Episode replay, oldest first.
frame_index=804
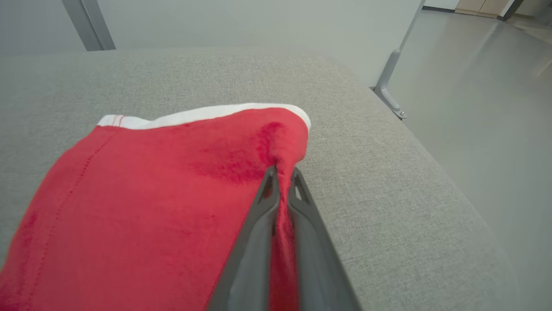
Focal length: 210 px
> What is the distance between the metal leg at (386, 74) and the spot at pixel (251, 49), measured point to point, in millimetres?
724 millimetres
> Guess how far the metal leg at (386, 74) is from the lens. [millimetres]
873 millimetres
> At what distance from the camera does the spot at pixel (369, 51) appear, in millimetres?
786 millimetres
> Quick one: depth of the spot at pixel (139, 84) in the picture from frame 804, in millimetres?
255 millimetres
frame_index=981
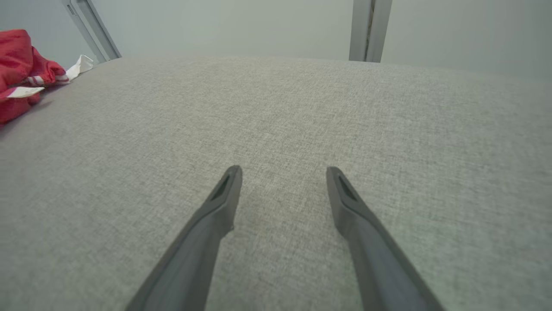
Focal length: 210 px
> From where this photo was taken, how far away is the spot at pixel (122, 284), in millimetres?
93 millimetres
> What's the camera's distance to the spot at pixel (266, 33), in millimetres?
580 millimetres
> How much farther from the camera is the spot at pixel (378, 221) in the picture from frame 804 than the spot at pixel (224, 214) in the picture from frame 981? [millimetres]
93 millimetres
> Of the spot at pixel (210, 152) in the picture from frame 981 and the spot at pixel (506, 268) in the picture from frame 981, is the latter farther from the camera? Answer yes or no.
no
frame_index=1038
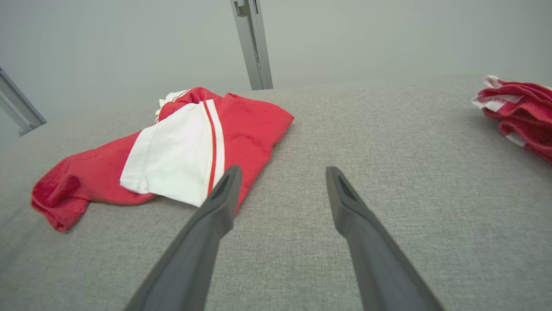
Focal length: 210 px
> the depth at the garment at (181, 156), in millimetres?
221 millimetres
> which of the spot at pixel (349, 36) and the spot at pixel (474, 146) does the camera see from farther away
the spot at pixel (349, 36)
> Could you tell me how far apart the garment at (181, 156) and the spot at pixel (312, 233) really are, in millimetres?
150 millimetres
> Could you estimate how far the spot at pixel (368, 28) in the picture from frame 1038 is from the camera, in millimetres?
585 millimetres
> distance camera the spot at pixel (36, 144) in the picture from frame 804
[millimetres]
180 millimetres
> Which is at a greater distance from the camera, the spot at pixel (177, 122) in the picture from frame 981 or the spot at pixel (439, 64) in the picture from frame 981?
the spot at pixel (439, 64) in the picture from frame 981
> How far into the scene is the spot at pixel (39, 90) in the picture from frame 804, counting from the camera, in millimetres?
229 millimetres
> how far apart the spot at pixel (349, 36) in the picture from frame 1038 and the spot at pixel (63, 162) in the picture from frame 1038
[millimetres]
678 millimetres
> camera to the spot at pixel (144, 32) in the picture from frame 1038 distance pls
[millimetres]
649 millimetres
